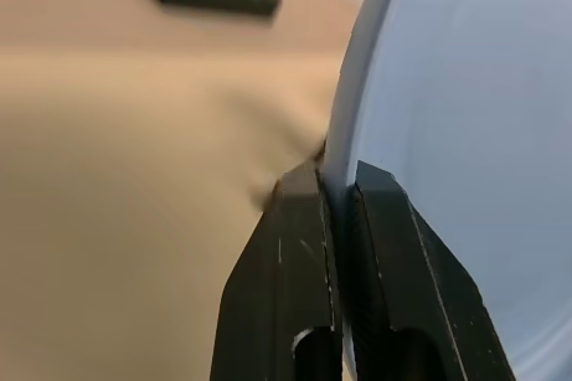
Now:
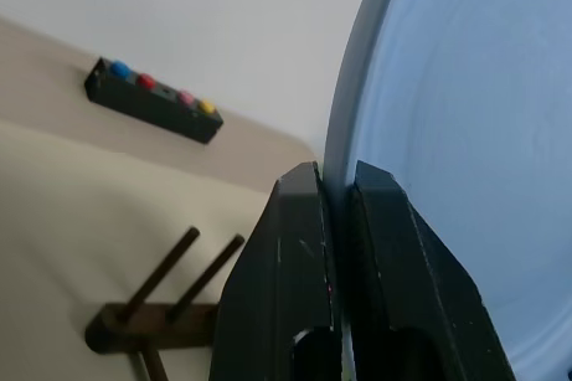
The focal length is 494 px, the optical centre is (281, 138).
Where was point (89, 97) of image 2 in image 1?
[163, 8]
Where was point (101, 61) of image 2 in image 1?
out of view
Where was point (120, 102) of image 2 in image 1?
[189, 5]
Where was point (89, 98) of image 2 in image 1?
[164, 9]
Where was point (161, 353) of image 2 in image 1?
hidden
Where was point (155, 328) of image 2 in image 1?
hidden
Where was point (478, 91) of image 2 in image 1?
out of view
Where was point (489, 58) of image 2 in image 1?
out of view
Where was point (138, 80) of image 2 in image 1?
out of view
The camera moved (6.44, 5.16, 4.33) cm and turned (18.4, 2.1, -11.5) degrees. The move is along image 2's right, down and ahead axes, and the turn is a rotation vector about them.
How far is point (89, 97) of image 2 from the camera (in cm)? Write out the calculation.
In image 1: (163, 8)
Lens distortion: small
With the camera's turn undone = (163, 8) rotated by (-18.4, -2.1, 11.5) degrees = (160, 146)
Shift in x = 160 - 89 = 71 px
Pixels from centre = 160 - 281 = -121 px
Depth = (focal length * move right - pixels from centre * move ahead) / shift = (494 * 6.44 - (-121) * 4.33) / 71 = (3181.36 - (-523.93)) / 71 = 3705.29 / 71 = 52.2 cm
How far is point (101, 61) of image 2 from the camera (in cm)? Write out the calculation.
In image 1: out of view, so can't triangulate
Depth ~ 54.1 cm
